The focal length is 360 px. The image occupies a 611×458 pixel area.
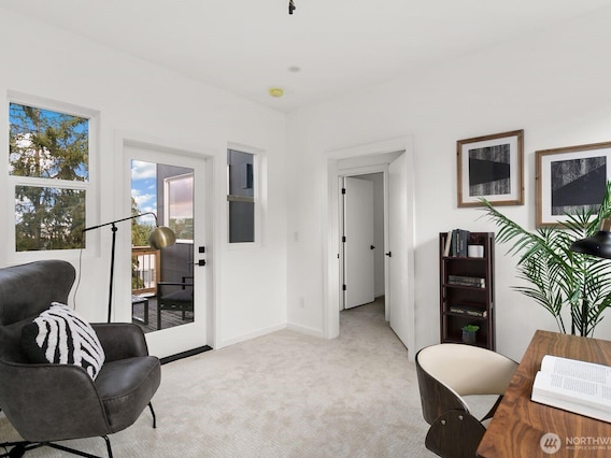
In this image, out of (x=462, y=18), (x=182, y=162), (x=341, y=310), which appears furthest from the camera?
(x=341, y=310)

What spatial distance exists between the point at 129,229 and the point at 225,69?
5.52 feet

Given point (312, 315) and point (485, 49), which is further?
point (312, 315)

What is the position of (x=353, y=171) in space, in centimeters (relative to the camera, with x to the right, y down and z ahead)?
(61, -73, 456)

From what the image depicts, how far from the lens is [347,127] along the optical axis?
3831 millimetres

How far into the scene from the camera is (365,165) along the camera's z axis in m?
4.33

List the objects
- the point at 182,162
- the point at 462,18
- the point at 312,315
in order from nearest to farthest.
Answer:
the point at 462,18 → the point at 182,162 → the point at 312,315

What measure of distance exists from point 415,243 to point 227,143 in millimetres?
2168

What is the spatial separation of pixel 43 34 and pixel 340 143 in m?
2.69

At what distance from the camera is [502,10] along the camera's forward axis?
8.09 feet

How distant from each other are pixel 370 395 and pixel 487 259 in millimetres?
1366

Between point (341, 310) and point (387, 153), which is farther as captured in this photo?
point (341, 310)

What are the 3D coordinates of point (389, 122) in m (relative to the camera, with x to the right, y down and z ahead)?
(0.83, -1.05, 3.53)

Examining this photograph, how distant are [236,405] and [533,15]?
3.41 m

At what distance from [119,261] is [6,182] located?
95cm

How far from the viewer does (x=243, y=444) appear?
2.01 meters

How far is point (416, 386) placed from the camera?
273cm

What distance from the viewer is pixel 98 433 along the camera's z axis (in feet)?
5.26

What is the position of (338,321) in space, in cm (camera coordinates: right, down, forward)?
(37, 107, 407)

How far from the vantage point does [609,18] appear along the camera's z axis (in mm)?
2455

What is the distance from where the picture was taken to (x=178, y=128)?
3.28 metres

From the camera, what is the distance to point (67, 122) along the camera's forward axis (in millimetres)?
2712

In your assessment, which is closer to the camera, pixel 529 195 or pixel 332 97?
pixel 529 195
